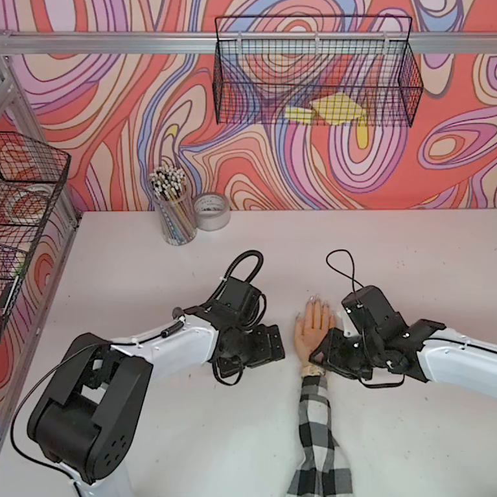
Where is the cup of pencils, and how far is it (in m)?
(176, 211), 1.085 m
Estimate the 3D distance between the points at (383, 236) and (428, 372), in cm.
61.5
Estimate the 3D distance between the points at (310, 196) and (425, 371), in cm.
69.0
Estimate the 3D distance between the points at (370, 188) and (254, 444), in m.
0.692
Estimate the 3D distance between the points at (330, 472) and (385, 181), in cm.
71.4
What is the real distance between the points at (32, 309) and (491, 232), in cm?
112.3
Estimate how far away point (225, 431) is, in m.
0.867
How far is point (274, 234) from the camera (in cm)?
121.5
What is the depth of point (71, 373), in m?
0.497
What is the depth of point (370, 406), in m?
0.909
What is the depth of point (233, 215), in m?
1.242
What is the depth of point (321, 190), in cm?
122.6
